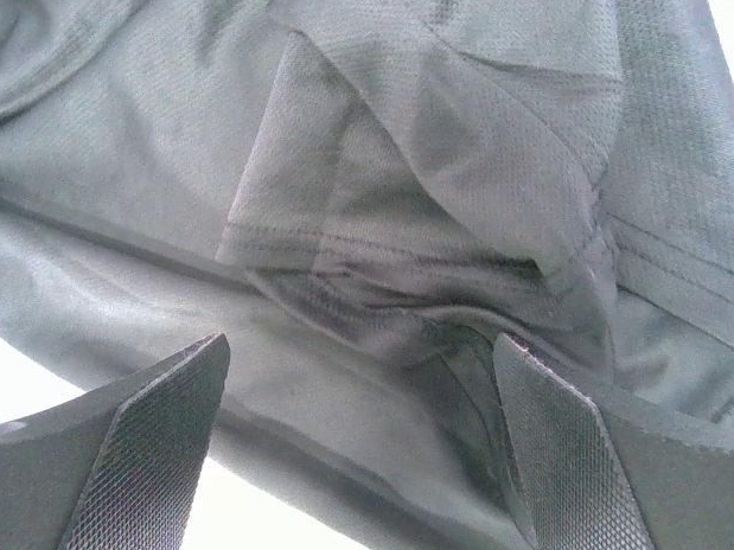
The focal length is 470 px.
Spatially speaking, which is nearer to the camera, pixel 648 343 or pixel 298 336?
pixel 648 343

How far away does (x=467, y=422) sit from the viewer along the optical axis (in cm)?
16.9

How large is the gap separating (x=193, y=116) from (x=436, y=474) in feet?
0.537

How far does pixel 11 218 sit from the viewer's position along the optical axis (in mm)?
212

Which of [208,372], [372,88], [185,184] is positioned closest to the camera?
[208,372]

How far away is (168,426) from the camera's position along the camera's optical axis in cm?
10.3

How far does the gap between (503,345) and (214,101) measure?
0.433ft

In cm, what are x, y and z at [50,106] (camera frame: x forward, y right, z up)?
(19.1, -13.1, 7.0)

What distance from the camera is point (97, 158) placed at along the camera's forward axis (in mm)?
190

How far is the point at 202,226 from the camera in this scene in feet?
0.600

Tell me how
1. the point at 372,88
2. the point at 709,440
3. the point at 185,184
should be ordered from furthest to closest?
the point at 185,184 > the point at 372,88 > the point at 709,440

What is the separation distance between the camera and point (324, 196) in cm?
16.5

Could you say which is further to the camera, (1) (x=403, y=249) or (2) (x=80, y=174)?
(2) (x=80, y=174)

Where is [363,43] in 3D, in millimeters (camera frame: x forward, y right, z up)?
(150, -1, 74)

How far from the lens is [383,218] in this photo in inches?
6.34

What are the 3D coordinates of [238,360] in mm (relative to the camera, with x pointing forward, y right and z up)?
(192, -53, -36)

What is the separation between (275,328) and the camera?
18.4cm

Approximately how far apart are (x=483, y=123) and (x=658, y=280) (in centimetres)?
7.2

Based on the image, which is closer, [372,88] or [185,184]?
[372,88]

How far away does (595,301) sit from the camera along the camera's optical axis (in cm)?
14.7

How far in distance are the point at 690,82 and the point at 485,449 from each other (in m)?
0.132

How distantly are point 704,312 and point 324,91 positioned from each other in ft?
0.452

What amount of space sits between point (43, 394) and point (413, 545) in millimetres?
196
